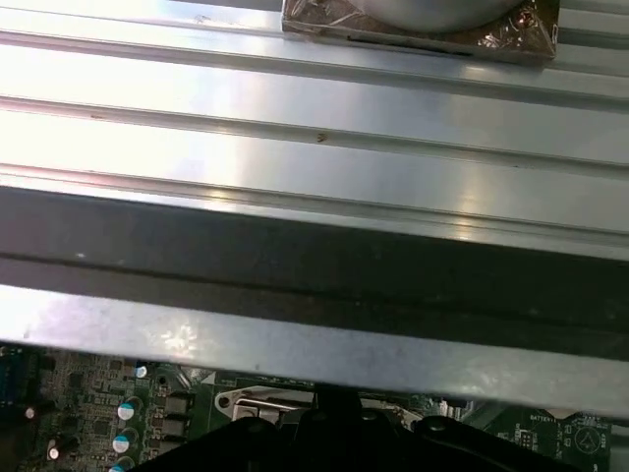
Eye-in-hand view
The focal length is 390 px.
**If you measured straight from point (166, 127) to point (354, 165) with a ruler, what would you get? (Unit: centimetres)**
11.3 cm

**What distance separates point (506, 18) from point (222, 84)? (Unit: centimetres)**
16.9 cm

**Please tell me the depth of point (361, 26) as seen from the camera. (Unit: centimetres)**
22.2 cm

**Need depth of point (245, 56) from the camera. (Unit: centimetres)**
23.0 cm

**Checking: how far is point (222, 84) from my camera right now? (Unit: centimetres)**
22.9 cm

